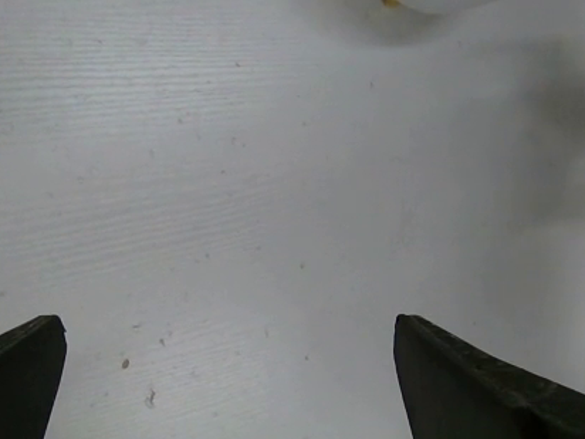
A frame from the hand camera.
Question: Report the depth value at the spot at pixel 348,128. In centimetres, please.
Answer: approximately 38.2 cm

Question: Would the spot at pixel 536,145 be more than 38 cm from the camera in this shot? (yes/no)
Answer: yes

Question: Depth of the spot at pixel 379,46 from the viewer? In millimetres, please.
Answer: approximately 392 mm

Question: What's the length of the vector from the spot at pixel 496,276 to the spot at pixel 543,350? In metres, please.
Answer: approximately 0.097 m

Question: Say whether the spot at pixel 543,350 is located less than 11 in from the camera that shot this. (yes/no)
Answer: no

